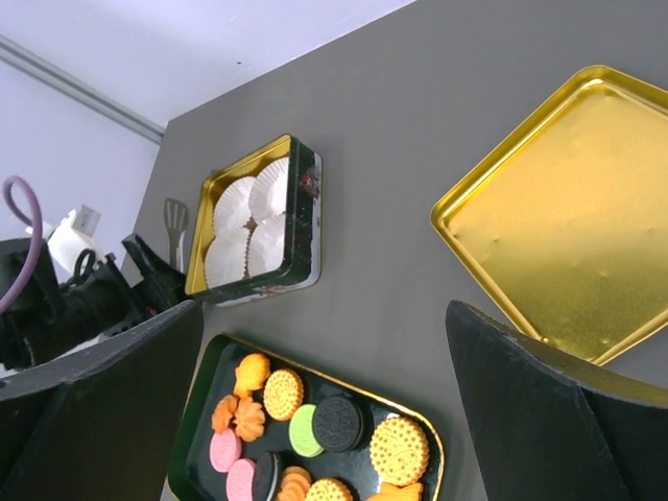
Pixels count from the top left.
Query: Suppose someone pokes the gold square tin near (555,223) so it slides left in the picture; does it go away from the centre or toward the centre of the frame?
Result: toward the centre
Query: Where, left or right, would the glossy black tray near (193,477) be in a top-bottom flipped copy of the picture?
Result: left
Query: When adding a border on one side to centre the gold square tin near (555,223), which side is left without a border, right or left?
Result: left
